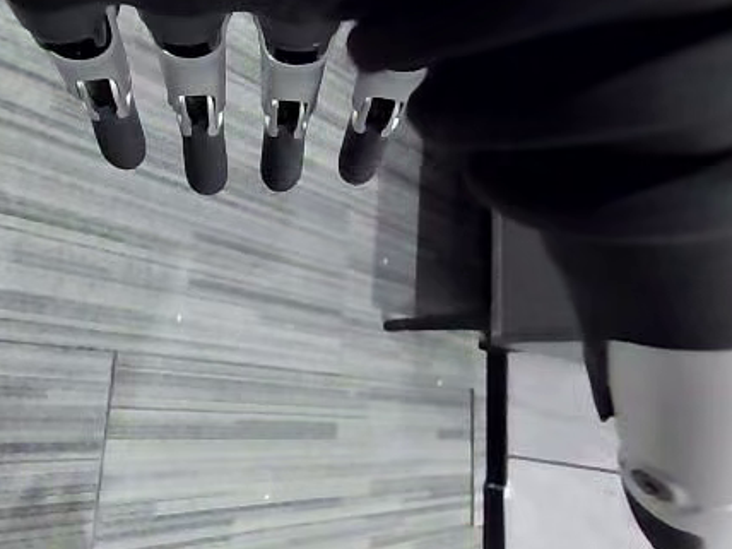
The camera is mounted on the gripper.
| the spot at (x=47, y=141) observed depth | 543 mm |
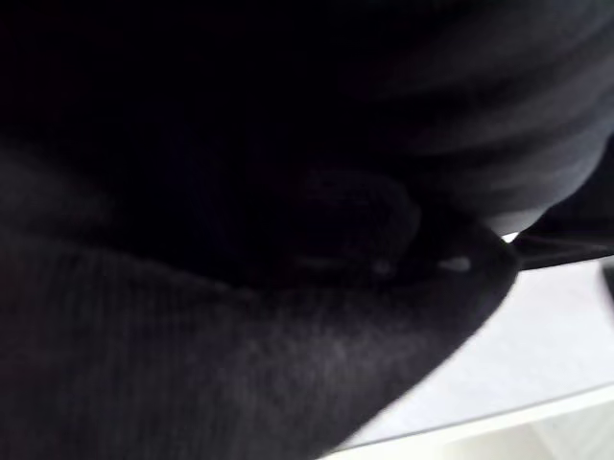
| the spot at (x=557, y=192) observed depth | 72 mm |
